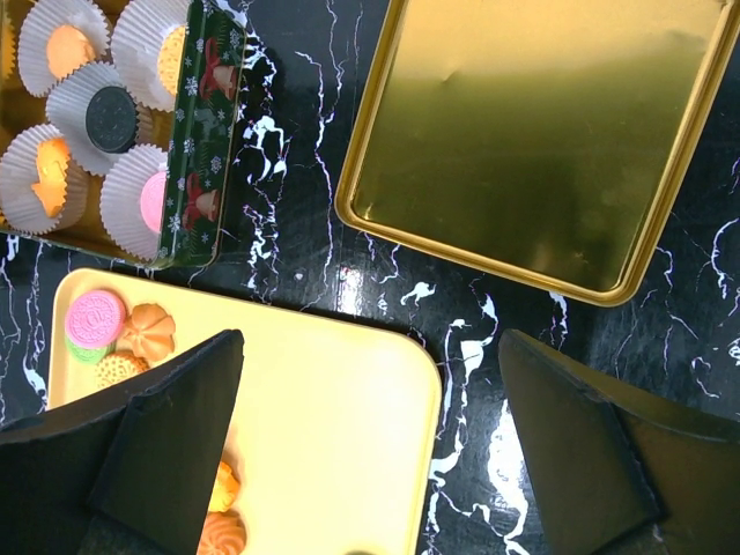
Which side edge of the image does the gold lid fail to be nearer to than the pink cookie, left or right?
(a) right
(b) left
(b) left
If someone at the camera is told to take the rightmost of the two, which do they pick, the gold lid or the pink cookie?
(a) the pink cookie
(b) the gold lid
(b) the gold lid
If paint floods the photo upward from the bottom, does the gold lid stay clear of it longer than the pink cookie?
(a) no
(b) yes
(b) yes
